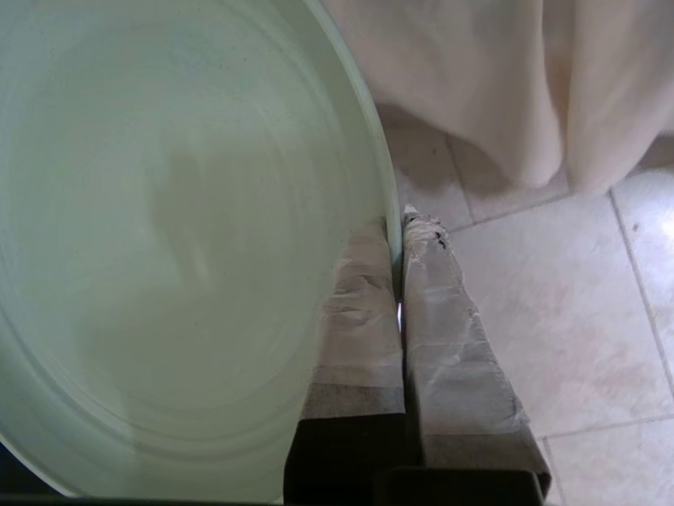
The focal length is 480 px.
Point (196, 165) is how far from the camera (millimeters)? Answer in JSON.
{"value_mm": 179}
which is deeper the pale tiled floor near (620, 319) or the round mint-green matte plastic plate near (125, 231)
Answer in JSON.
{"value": "pale tiled floor"}
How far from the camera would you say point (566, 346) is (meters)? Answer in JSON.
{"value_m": 0.647}
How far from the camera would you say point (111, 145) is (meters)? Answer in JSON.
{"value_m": 0.184}
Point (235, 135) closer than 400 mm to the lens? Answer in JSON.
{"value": true}
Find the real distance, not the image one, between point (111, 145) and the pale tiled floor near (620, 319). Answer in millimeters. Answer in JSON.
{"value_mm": 653}
